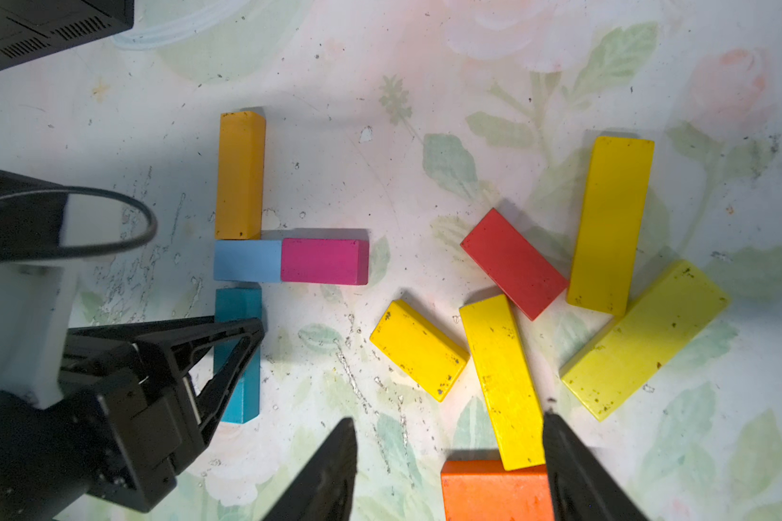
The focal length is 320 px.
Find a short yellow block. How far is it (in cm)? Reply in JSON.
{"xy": [432, 359], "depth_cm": 19.8}
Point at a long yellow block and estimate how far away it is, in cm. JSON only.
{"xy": [638, 343], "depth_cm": 17.0}
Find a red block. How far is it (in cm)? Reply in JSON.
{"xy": [530, 281], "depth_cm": 18.5}
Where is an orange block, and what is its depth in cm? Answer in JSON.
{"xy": [486, 494], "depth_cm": 18.7}
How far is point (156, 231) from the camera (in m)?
0.276
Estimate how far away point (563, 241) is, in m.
0.195
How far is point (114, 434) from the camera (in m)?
0.134
